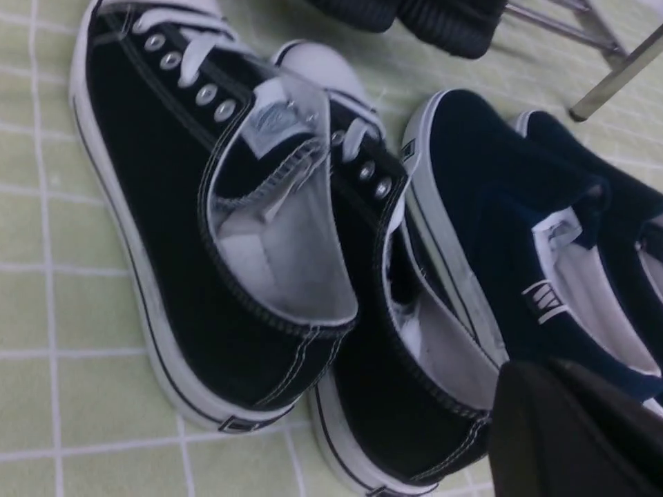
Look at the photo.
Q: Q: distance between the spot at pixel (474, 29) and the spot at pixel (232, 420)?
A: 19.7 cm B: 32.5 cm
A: B
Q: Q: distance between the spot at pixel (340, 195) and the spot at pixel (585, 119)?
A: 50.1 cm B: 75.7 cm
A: A
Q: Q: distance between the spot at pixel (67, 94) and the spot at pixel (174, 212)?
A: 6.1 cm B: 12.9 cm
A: B
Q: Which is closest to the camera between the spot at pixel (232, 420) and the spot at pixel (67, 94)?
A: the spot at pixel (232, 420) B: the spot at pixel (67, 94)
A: A
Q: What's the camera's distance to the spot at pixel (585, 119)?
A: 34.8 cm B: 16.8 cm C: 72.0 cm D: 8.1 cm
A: C
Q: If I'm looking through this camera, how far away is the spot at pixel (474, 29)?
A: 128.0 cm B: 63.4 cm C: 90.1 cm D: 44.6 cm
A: D
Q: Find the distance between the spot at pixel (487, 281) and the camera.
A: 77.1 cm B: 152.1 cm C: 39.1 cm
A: C
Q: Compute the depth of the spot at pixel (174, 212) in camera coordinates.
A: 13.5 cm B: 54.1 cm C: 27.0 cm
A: C
